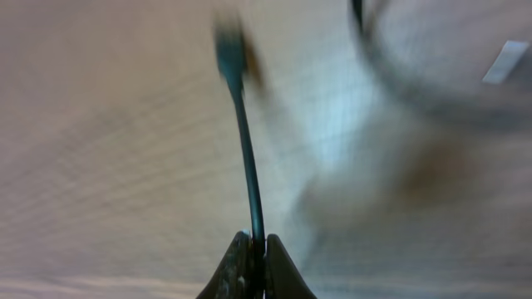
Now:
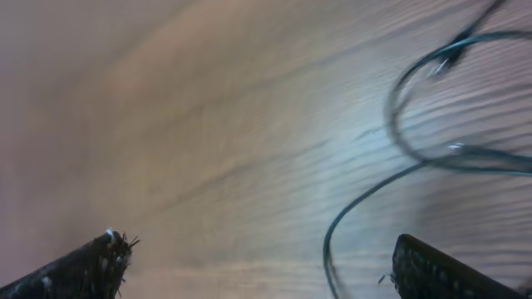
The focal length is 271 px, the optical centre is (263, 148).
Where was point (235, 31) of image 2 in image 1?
out of view
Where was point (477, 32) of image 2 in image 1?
out of view
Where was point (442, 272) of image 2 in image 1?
on the gripper
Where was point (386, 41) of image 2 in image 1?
out of view
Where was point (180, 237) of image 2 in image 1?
[32, 241]
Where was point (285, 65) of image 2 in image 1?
out of view
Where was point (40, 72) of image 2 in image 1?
out of view
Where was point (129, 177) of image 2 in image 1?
out of view
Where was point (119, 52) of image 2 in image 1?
out of view
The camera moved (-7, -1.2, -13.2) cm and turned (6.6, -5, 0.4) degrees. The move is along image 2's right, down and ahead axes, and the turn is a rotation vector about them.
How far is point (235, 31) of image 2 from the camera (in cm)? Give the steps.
Match in image 1: out of view, so can't triangulate
Estimated depth ~ 35.4 cm
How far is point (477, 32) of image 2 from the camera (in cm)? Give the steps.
Match in image 1: out of view, so can't triangulate
Estimated depth ~ 23.5 cm
